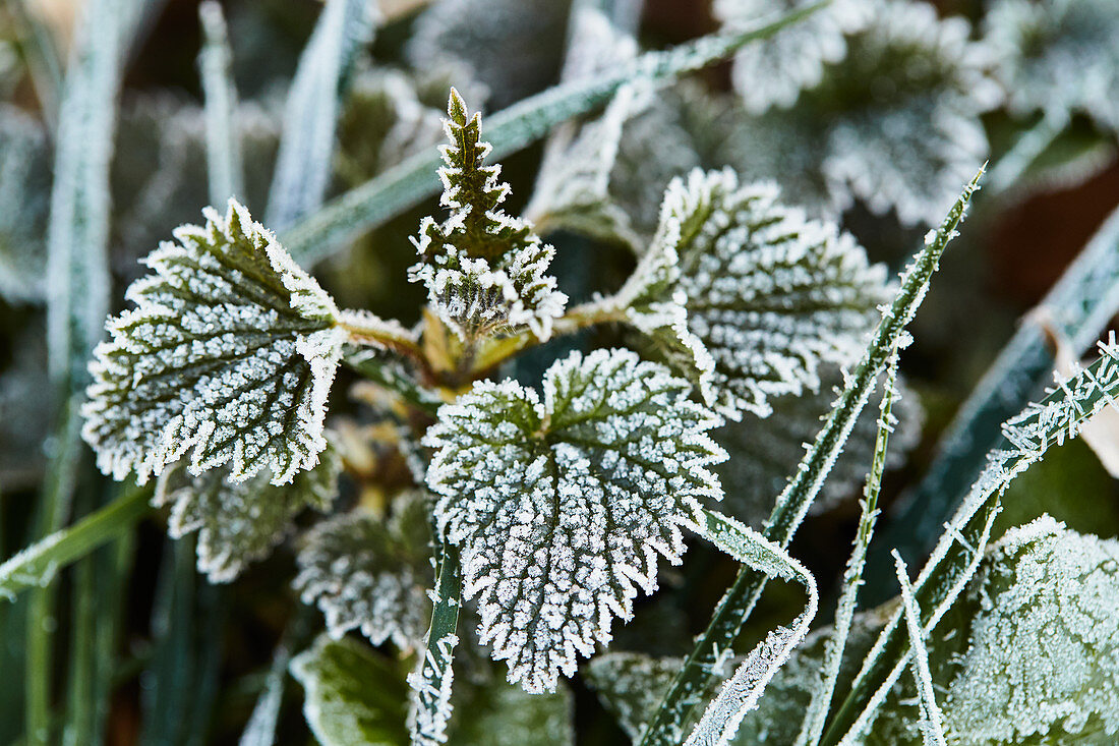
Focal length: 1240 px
Depth reading at the grass blade near 850,570? Answer in a sentence.
It's roughly 12.3 centimetres from the lens.
